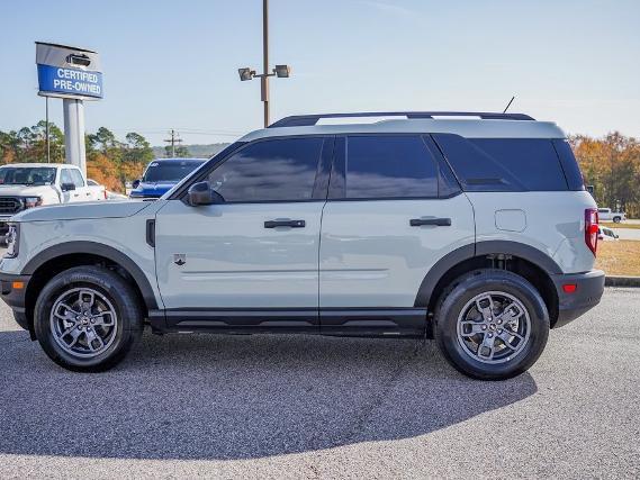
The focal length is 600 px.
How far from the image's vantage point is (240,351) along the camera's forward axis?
543 cm

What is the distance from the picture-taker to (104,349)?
475 centimetres

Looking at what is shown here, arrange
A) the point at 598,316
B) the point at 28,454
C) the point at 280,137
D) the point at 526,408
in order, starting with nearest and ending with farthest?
the point at 28,454
the point at 526,408
the point at 280,137
the point at 598,316

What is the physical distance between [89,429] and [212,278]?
1.44 m

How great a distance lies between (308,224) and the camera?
179 inches

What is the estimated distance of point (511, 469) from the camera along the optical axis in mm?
3143

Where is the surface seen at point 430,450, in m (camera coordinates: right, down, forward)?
(0.62, 1.18, 3.37)

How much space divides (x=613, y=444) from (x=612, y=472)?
15.2 inches

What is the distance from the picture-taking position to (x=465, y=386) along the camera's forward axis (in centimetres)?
453

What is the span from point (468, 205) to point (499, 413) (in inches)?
60.5

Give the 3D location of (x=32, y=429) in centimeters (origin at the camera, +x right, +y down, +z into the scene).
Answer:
(-174, 115, 359)

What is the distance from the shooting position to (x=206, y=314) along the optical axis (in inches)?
182

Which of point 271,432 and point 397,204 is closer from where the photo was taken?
point 271,432

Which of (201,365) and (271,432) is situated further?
(201,365)

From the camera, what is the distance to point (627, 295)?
834 cm

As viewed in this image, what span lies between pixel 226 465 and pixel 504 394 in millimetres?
2186

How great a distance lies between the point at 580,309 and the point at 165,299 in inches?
127

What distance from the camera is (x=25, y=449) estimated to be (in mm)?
3328

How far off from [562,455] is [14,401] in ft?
11.5

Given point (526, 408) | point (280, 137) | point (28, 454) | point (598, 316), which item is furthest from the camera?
point (598, 316)

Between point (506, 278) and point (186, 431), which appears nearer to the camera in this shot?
point (186, 431)

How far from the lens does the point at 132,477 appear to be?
3.02 m

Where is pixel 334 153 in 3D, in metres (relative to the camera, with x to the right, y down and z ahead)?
(0.11, -0.68, 4.73)
